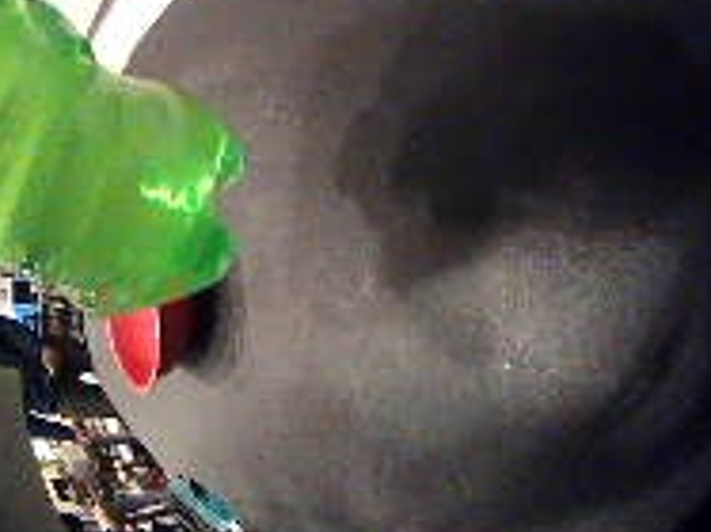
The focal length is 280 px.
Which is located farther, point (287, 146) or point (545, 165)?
point (287, 146)

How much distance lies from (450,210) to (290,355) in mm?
140

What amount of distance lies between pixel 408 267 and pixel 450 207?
39mm

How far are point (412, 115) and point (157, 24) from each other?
734 millimetres

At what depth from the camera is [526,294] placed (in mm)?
134

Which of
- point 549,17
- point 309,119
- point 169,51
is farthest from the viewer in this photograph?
point 169,51

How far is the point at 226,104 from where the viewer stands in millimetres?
246

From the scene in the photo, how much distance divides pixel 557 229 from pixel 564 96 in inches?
2.57

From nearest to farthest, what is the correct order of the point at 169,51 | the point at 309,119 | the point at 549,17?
the point at 549,17
the point at 309,119
the point at 169,51

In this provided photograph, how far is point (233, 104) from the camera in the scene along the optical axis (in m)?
0.238

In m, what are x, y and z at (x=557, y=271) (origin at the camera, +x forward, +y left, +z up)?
(0.126, -0.092, -0.010)

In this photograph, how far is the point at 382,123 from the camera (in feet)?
0.534

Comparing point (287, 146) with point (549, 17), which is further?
point (287, 146)

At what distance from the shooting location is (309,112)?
0.623 feet

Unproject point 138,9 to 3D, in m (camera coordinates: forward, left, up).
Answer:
(0.393, 0.546, 0.587)

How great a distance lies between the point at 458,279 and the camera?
0.491 feet

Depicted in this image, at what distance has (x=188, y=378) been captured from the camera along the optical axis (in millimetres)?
273

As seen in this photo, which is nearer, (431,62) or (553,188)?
(553,188)

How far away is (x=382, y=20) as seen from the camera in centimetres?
15.5

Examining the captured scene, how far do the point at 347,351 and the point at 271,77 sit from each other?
0.741 ft

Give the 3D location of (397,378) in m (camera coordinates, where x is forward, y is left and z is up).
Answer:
(0.168, -0.024, -0.063)

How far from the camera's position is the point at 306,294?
197mm

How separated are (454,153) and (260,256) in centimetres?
15.3
